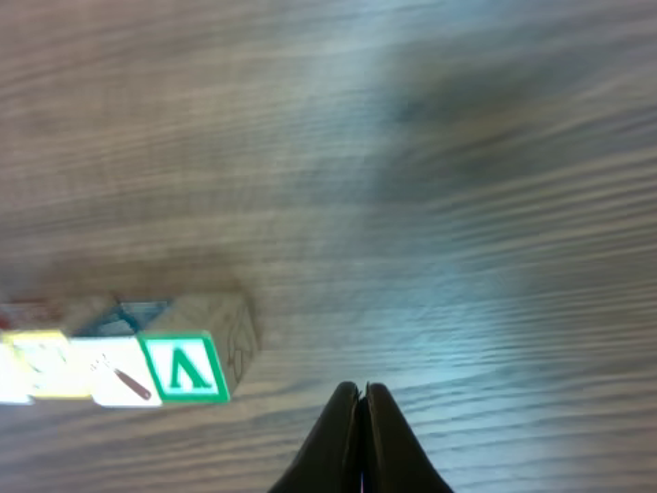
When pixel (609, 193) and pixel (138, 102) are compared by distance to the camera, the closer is pixel (609, 193).
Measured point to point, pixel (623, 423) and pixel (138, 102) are 218 mm apart.
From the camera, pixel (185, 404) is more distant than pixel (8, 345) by 34 mm.
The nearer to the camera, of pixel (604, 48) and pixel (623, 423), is pixel (604, 48).
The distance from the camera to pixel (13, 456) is 259 mm.
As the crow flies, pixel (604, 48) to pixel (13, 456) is 338 mm.
